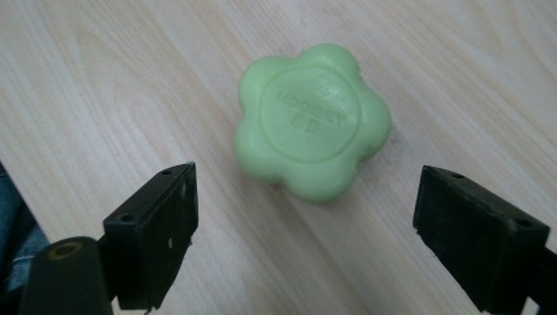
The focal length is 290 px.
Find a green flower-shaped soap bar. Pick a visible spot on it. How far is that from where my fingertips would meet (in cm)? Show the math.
Where the fingertips would meet: pixel (300, 173), depth ≈ 11.2 cm
Green flower-shaped soap bar: pixel (314, 127), depth ≈ 10.8 cm
Ahead = object depth − fingertip depth = 10.8 − 11.2 = -0.4 cm
Right of the fingertips ≈ 0.5 cm
Down from the fingertips ≈ -1.8 cm
Distance = √(ahead² + right² + down²) = √((-0.4)² + 0.5² + (-1.8)²) = 1.9 cm
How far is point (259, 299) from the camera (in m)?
0.136
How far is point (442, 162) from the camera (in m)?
0.142
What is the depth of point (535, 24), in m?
0.149
